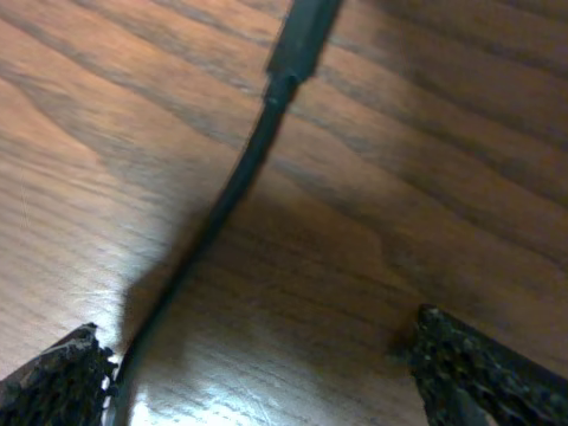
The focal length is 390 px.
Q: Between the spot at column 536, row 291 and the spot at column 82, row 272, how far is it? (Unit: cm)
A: 11.9 cm
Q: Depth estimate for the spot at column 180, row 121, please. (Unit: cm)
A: 10.2 cm
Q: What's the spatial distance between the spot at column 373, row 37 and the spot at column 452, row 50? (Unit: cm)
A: 2.0 cm
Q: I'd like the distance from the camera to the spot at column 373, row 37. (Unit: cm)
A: 9.9 cm
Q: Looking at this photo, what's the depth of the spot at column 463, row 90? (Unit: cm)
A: 9.9 cm
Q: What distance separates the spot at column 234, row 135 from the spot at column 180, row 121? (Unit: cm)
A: 1.6 cm
